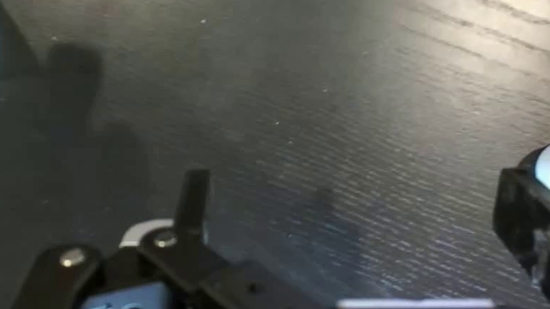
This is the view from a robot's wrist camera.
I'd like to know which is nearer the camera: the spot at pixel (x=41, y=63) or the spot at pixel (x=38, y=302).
The spot at pixel (x=38, y=302).
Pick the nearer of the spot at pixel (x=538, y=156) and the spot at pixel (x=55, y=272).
The spot at pixel (x=55, y=272).
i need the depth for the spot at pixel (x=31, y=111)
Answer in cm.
~33.2 cm.
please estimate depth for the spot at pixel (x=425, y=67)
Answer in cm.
~30.7 cm.
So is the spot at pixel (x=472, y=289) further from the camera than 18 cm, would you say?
Yep.
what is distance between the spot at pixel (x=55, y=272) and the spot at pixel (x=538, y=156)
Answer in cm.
~28.2 cm.
